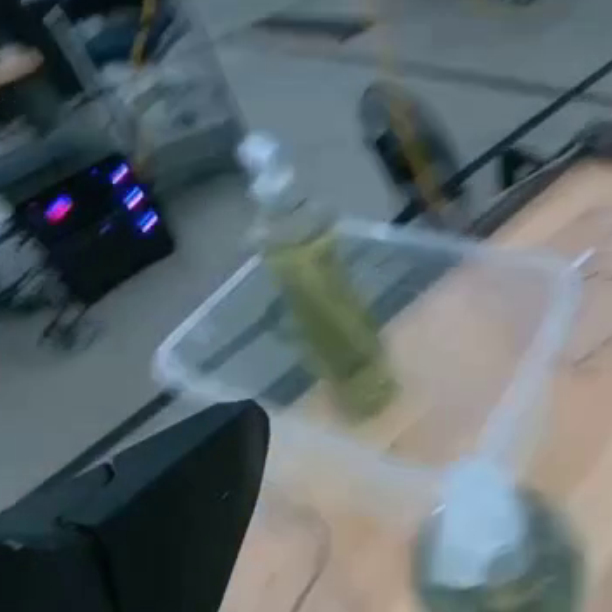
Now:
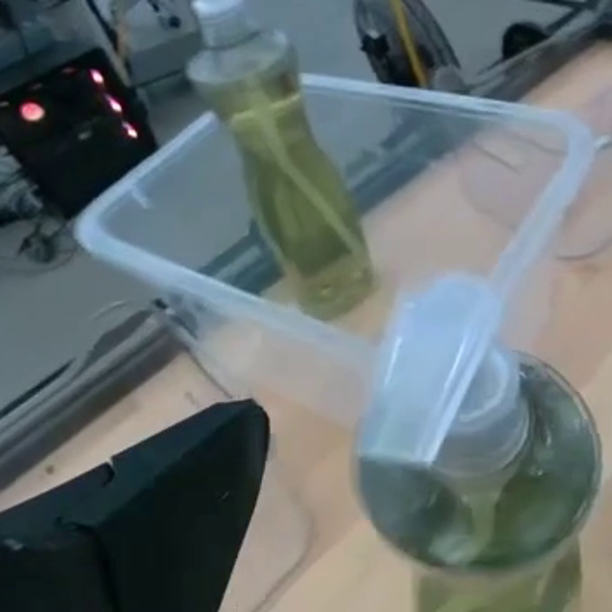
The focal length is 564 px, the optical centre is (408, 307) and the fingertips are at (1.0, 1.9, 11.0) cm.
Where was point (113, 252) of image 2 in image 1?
[186, 380]
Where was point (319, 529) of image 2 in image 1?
[370, 607]
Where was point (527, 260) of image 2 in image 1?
[525, 403]
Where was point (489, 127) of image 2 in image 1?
[489, 265]
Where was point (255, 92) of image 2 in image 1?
[299, 247]
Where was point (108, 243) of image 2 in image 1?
[181, 372]
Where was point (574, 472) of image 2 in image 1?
[565, 579]
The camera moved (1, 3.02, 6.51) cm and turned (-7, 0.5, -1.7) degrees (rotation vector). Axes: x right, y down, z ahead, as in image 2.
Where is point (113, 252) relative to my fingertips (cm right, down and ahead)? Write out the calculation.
Match in image 1: (186, 380)
Lens distortion: small
With the camera's turn undone = (186, 380) rotated by (7, -0.5, 1.7) degrees = (181, 304)
Disparity in x = 181 - 113 = 68 px
Pixels from centre = 181 - 408 = -227 px
Depth = (focal length × move right - pixels from centre × move ahead) / disparity = (564 × 1 - (-227) × 6.51) / 68 = (564 - (-1477.77)) / 68 = 2041.77 / 68 = 30.0 cm
Right of the camera = (x - centre x) × depth / focal length = (113 - 408) × 30.0 / 564 = -15.7 cm
Down from the camera = (y - centre y) × depth / focal length = (252 - 307) × 30.0 / 564 = -2.9 cm
Offset = (right, down, depth) - fingertips = (-15.7, -2.9, 30.0) - (1.0, 1.9, 11.0) = (-16.7, -4.8, 19.0) cm
If I closed now, would that point be between the fingertips? no
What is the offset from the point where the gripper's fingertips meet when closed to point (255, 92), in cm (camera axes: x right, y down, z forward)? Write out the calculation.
Match in image 1: (299, 247)
Lens distortion: small
With the camera's turn undone = (299, 247) rotated by (7, -0.5, 1.7) degrees = (294, 172)
Disparity in y = 172 - 92 = 80 px
Pixels from centre = 172 - 307 = -135 px
Depth = (focal length × move down - pixels from centre × move ahead) / disparity = (564 × 3.02 - (-135) × 6.51) / 80 = (1703.28 - (-878.85)) / 80 = 2582.13 / 80 = 32.3 cm
Right of the camera = (x - centre x) × depth / focal length = (255 - 408) × 32.3 / 564 = -8.8 cm
Down from the camera = (y - centre y) × depth / focal length = (92 - 307) × 32.3 / 564 = -12.3 cm
Offset = (right, down, depth) - fingertips = (-8.8, -12.3, 32.3) - (1.0, 1.9, 11.0) = (-9.8, -14.2, 21.3) cm
If I closed now, would that point be between the fingertips? no
